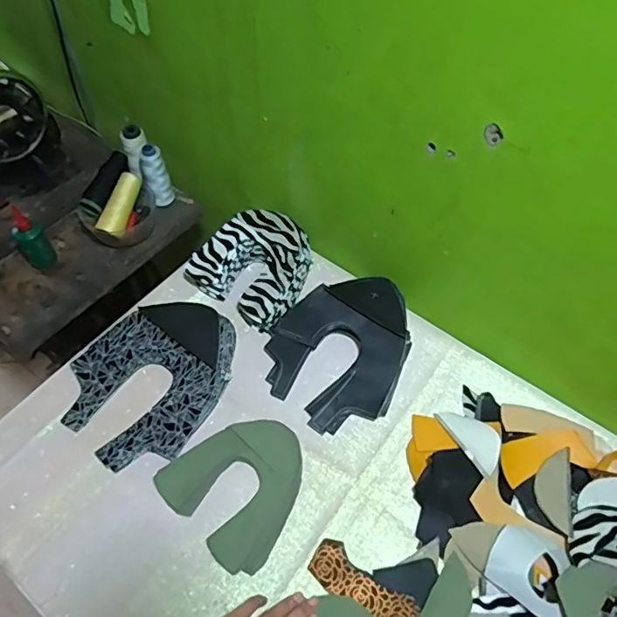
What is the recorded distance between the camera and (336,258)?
0.862m

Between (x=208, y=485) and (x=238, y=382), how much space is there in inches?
5.81

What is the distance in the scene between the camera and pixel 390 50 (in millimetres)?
533

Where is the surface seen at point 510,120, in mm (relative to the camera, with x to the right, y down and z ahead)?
(196, -183, 498)

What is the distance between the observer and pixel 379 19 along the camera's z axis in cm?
51.6

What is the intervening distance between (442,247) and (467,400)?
22.0 cm

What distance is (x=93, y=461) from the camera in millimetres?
659

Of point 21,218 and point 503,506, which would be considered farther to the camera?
point 21,218

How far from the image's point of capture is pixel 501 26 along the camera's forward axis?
1.474 feet

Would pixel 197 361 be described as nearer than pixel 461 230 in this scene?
No

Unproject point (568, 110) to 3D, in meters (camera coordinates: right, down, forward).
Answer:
(0.231, -0.176, 0.456)

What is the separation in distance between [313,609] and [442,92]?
0.575 m

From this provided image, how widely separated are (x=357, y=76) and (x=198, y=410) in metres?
0.452

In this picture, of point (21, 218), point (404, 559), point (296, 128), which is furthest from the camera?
point (21, 218)

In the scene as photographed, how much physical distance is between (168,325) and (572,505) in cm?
57.0

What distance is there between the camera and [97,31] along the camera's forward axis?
0.878m

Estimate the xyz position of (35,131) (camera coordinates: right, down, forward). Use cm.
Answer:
(-43.9, -28.4, 82.4)

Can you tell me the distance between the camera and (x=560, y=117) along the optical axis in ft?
1.524

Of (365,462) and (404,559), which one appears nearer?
(404,559)

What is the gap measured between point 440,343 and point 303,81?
41.2 cm

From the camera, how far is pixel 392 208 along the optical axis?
0.684 m

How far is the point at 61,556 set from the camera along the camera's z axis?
602mm

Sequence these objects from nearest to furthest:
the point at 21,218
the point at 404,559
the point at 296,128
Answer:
the point at 404,559 → the point at 296,128 → the point at 21,218
